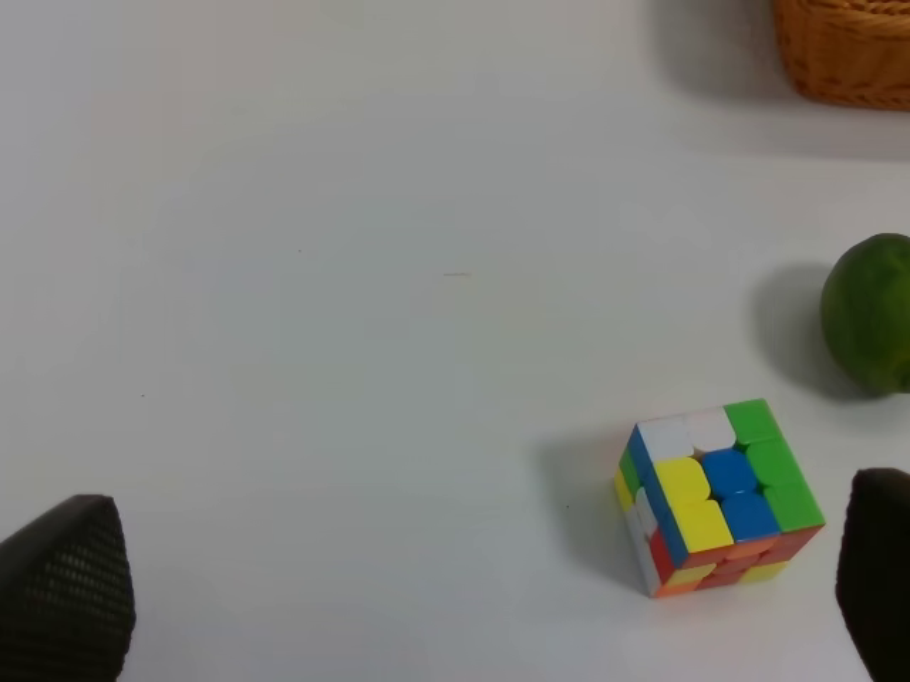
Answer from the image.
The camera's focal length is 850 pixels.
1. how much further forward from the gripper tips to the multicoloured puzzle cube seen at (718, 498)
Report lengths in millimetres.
128 millimetres.
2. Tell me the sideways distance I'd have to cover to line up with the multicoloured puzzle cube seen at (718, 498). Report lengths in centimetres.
Right by 7.8 centimetres.
